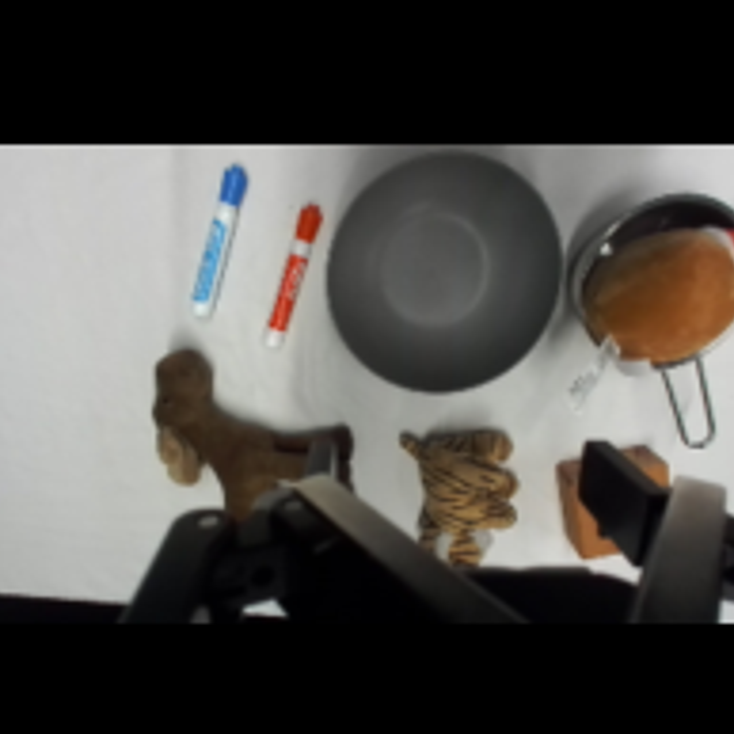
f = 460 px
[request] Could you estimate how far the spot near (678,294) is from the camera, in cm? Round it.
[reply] 31
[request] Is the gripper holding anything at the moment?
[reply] No, it doesn't appear to be holding anything.
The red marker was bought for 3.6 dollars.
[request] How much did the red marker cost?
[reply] The red marker cost 3.6 dollars.
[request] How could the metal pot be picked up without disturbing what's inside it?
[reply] Grip its handle and keep it level
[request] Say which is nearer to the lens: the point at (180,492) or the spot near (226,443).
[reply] spot near (226,443)
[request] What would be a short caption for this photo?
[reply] Toys, markers and cookware on a white surface
